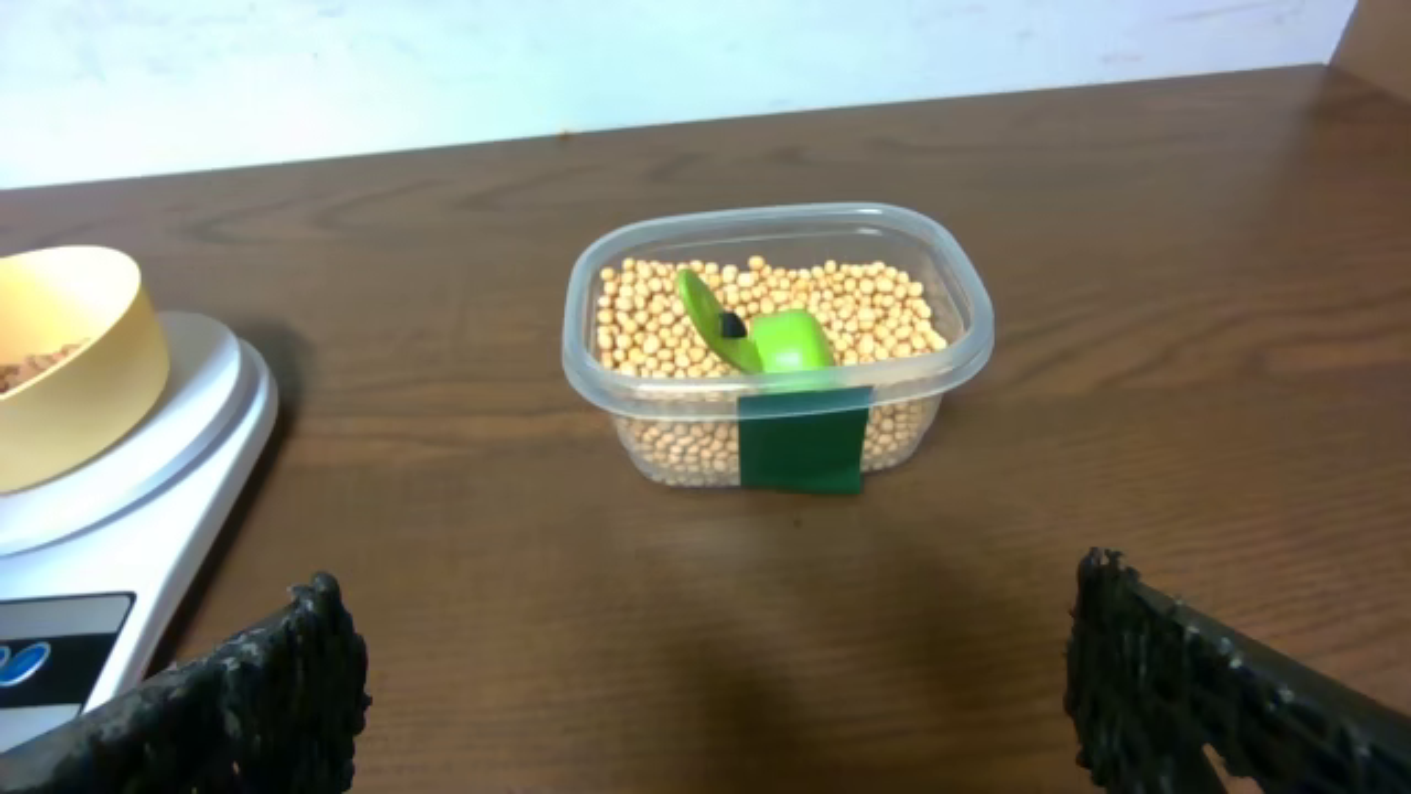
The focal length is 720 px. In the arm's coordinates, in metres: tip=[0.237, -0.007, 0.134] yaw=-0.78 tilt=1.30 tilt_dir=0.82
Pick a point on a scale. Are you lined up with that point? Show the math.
Scale: at (111, 530)
Where the gripper would land if lowered vertically: below the image
Error right in the image ≈ -0.239 m
Error up in the image ≈ 0.124 m
Image right, in the arm's axes = (cos(yaw), sin(yaw)) = (cos(-0.78), sin(-0.78)) = (0.711, -0.703)
Image up, in the arm's axes = (-sin(yaw), cos(yaw)) = (0.703, 0.711)
Move = error right × image right + error up × image up = -0.239 × (0.711, -0.703) + 0.124 × (0.703, 0.711) = (-0.083, 0.256) m
Target = tip + move = (0.237, -0.007) + (-0.083, 0.256) = (0.154, 0.249) m
Length of the move = √((-0.083)² + 0.256²) = 0.269 m
Lined up (within 0.02 m)? 0.269 ≥ 0.02, so no
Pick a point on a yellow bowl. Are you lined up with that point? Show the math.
Yellow bowl: at (71, 287)
Where the gripper would land if lowered vertically: below the image
Error right in the image ≈ -0.288 m
Error up in the image ≈ 0.219 m
Image right, in the arm's axes = (cos(yaw), sin(yaw)) = (cos(-0.78), sin(-0.78)) = (0.711, -0.703)
Image up, in the arm's axes = (-sin(yaw), cos(yaw)) = (0.703, 0.711)
Move = error right × image right + error up × image up = -0.288 × (0.711, -0.703) + 0.219 × (0.703, 0.711) = (-0.051, 0.358) m
Target = tip + move = (0.237, -0.007) + (-0.051, 0.358) = (0.186, 0.351) m
Length of the move = √((-0.051)² + 0.358²) = 0.362 m
Lined up (within 0.02 m)? 0.362 ≥ 0.02, so no
